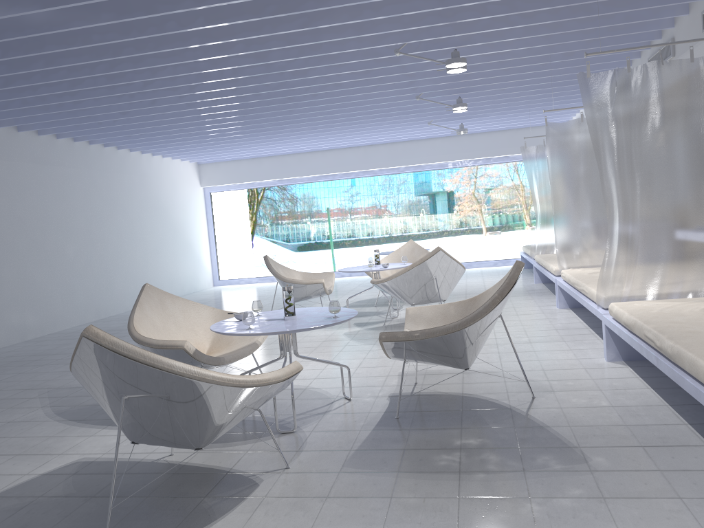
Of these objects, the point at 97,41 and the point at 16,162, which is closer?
the point at 97,41

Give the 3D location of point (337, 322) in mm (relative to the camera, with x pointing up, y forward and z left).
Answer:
(-300, 3145, 76)

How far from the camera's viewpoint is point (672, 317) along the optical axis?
10.4 feet

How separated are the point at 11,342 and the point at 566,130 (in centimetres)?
642

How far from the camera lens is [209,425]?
2307 millimetres

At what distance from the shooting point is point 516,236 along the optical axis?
1275 cm

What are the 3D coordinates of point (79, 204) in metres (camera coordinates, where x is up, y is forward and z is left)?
(0.81, 8.28, 3.70)

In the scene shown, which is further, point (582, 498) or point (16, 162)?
point (16, 162)

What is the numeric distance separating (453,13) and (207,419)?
3.55m

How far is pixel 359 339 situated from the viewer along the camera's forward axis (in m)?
5.40

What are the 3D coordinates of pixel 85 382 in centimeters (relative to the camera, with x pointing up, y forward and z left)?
(-46, 236, 103)

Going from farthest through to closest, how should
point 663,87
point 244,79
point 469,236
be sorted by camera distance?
point 469,236 → point 244,79 → point 663,87

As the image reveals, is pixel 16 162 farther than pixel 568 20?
Yes

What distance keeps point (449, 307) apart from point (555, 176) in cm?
289

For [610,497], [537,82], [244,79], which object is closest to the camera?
[610,497]

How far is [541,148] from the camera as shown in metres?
8.17

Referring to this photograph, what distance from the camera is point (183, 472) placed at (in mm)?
2705

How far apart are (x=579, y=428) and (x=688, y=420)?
0.50 m

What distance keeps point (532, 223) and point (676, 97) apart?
9.06m

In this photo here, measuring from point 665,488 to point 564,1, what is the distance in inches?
138

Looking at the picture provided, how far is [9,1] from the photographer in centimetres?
365

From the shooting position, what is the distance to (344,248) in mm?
13464

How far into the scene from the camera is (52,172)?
7.80 m
